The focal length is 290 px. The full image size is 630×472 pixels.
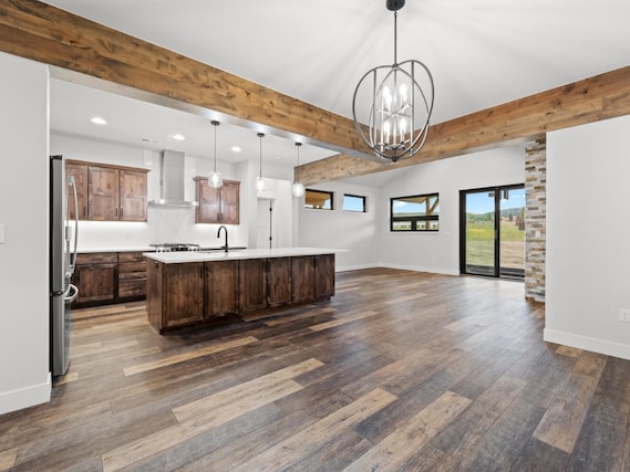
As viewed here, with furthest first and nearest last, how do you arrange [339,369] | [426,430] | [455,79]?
[455,79]
[339,369]
[426,430]

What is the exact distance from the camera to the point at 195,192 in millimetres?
6101

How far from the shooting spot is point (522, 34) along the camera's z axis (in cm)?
232

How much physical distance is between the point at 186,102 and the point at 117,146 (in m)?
3.63

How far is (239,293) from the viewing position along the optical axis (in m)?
3.93

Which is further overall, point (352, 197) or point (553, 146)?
point (352, 197)

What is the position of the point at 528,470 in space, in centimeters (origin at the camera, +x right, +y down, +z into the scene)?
(110, 121, 149)

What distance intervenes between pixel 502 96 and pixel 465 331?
279 cm

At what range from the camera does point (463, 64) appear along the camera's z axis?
2.76 meters

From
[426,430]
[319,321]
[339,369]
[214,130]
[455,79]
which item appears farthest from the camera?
[214,130]

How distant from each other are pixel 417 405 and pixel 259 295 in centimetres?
260

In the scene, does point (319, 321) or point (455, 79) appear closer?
point (455, 79)

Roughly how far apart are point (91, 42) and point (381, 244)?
9.04 metres

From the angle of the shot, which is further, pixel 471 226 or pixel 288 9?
pixel 471 226

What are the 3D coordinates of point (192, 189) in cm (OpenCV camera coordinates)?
(-258, -97, 618)

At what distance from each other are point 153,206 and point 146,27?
405 centimetres

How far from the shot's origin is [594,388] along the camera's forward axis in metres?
2.25

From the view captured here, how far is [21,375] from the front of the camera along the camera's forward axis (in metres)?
2.05

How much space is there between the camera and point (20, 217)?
2056 millimetres

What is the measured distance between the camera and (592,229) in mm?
2979

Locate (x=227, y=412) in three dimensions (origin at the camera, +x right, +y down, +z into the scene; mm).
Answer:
(-581, 1182, 1953)

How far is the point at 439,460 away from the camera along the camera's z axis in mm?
1556

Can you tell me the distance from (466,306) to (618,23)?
370cm
